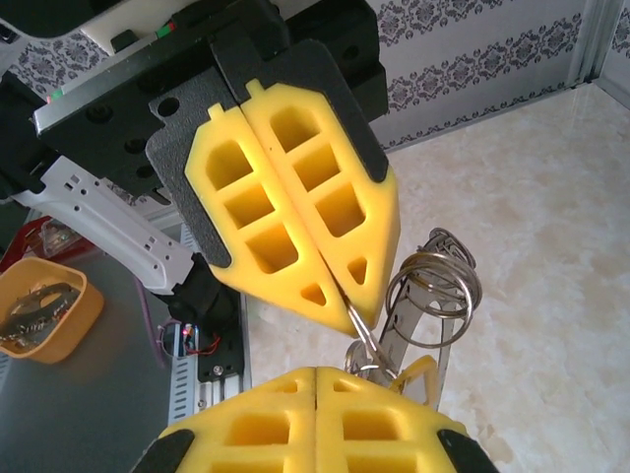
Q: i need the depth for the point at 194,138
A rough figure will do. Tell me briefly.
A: I'd estimate 10 cm.
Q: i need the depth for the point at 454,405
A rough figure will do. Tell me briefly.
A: I'd estimate 46 cm.
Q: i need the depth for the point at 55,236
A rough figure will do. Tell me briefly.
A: I'd estimate 84 cm.
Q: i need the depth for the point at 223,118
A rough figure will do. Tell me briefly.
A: I'd estimate 9 cm.
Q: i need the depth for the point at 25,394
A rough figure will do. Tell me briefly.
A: I'd estimate 65 cm.
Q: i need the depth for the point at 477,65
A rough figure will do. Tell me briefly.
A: I'd estimate 72 cm.
